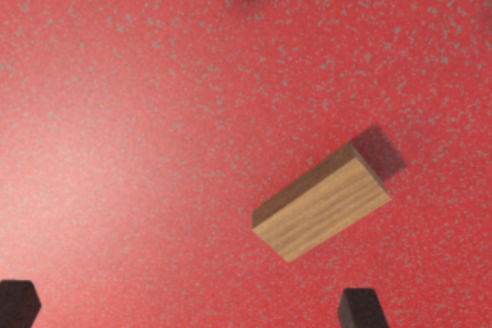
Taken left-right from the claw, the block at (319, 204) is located 53 mm right.
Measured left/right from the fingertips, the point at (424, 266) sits 123 mm right.
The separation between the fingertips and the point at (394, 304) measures 181 mm.
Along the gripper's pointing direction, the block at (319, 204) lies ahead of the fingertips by 79 mm.
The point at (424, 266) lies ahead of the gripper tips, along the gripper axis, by 92 mm.
